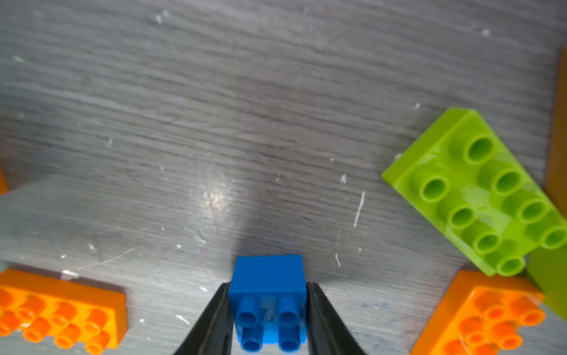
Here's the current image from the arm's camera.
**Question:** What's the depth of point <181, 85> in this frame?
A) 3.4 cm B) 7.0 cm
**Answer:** B) 7.0 cm

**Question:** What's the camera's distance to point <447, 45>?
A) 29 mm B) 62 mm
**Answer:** B) 62 mm

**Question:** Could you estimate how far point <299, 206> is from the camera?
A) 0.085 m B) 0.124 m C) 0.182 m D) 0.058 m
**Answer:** A) 0.085 m

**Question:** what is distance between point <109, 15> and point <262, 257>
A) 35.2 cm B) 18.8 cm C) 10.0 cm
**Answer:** C) 10.0 cm

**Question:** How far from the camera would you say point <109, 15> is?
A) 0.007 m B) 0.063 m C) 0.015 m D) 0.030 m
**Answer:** B) 0.063 m

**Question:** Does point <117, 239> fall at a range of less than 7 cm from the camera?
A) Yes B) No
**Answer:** B) No

